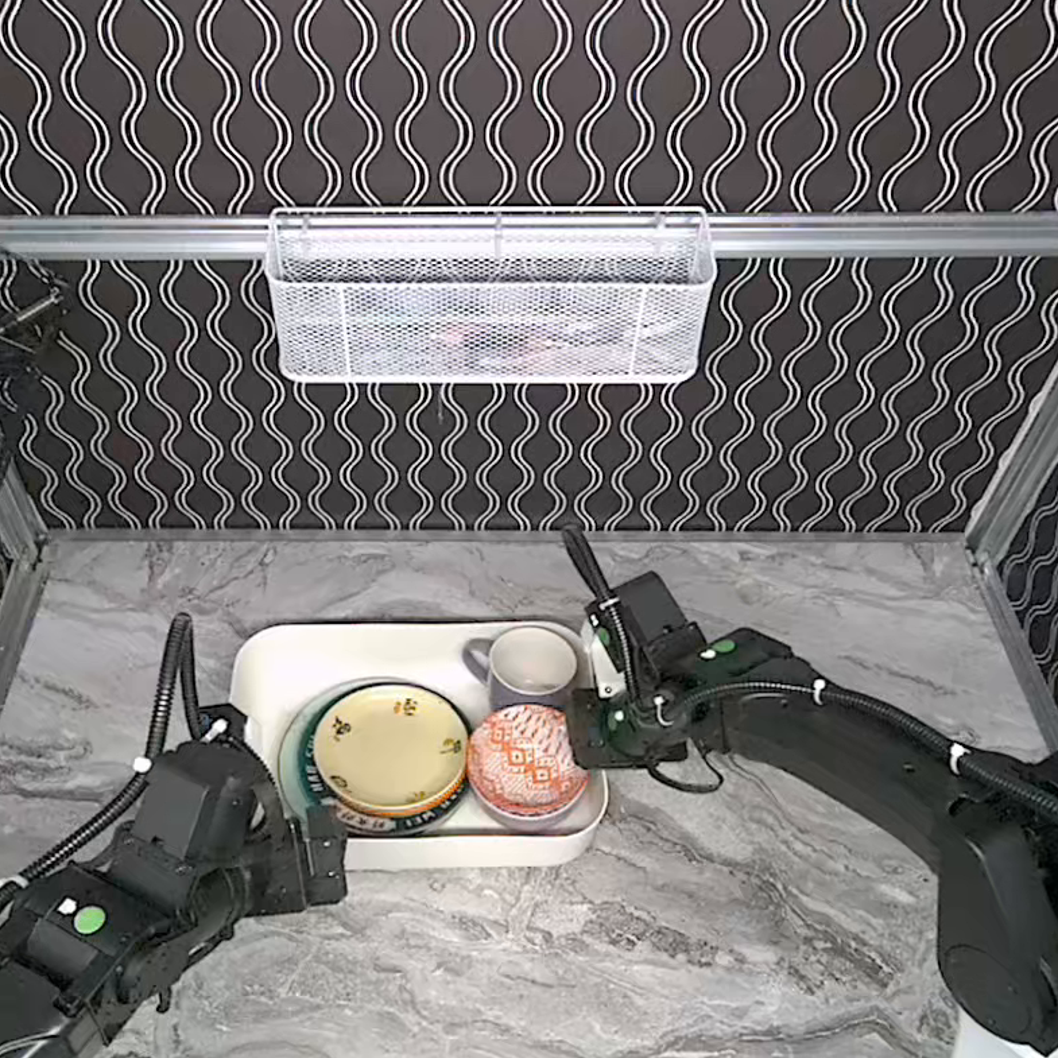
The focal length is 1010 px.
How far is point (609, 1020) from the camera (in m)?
0.871
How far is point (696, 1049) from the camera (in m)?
0.853
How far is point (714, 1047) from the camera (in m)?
0.857
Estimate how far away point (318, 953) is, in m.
0.903
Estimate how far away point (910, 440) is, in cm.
116.7
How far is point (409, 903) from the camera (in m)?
0.932
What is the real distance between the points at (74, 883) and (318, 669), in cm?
54.9
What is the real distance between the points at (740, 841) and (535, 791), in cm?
20.7
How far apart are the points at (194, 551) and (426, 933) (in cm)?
55.8
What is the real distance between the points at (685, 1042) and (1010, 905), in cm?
42.8
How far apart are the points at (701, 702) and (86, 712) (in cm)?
68.8
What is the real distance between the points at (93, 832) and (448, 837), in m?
0.432
